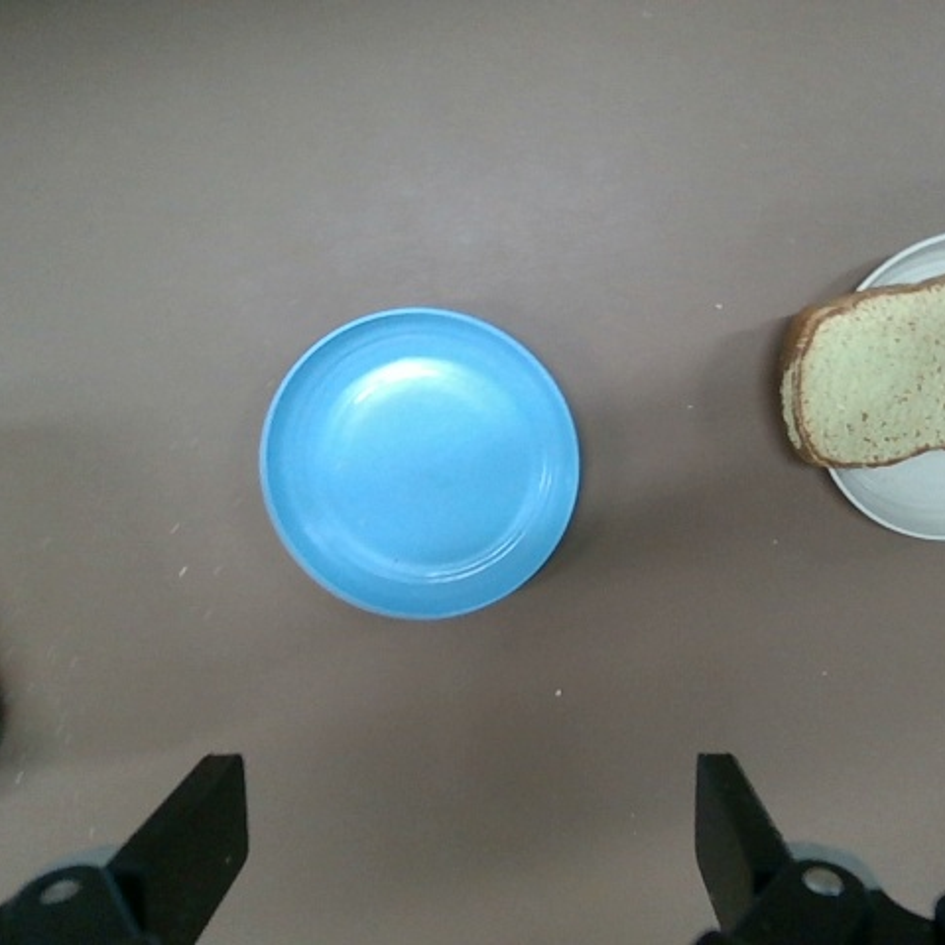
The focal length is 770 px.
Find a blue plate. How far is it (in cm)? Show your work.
Location: (422, 463)
Opposite edges: (262, 463), (577, 463)
Size in the image = 577 − 262 = 315 px
Physical size ≈ 19.9 cm
Distance = focal length × physical size ÷ size in the image = 770 × 19.9 ÷ 315 = 48.6 cm
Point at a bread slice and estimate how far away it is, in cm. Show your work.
Location: (881, 388)
Opposite edges: (874, 289), (908, 457)
Size in the image = √((908 − 874)² + (457 − 289)²) = 171 px
Physical size ≈ 10.9 cm
Distance = focal length × physical size ÷ size in the image = 770 × 10.9 ÷ 171 = 49.1 cm
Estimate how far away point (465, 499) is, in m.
0.503
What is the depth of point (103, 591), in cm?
51.3
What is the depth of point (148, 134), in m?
0.456
